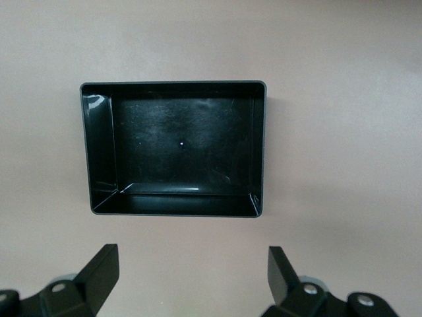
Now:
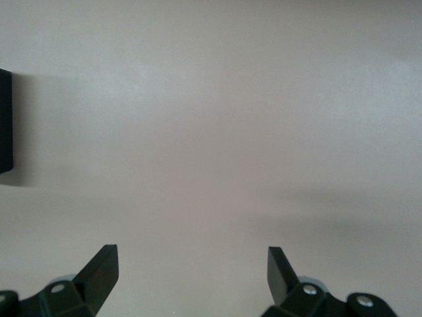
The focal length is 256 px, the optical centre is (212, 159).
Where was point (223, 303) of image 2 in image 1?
[214, 298]
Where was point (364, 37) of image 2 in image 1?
[379, 46]
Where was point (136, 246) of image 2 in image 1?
[131, 236]
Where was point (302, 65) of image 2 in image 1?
[314, 69]
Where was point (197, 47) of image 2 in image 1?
[208, 40]
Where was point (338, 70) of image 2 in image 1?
[349, 77]
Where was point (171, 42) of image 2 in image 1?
[182, 33]
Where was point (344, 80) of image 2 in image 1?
[354, 87]
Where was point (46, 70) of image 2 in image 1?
[51, 51]
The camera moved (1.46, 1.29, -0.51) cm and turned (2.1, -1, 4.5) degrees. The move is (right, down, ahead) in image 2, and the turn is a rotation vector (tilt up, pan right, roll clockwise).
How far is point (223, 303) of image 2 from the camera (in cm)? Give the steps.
In image 1: (214, 298)
Lens distortion: small
Corrected for the turn = (214, 298) rotated by (-2.1, 1, -4.5) degrees = (230, 310)
Shift in x = 230 − 223 = 7 px, too small to triangulate
Depth ≈ 59.4 cm
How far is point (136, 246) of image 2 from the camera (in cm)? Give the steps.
In image 1: (131, 236)
Lens distortion: small
Corrected for the turn = (131, 236) rotated by (-2.1, 1, -4.5) degrees = (142, 252)
Shift in x = 142 − 136 = 6 px, too small to triangulate
Depth ≈ 58.8 cm
